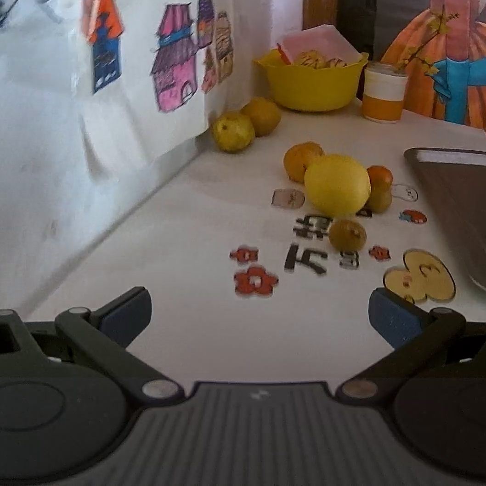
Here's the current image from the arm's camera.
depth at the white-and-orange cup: 0.565 metres
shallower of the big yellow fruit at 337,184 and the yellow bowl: the big yellow fruit
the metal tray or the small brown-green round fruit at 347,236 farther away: the metal tray
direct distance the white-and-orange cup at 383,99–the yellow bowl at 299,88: 0.156 metres
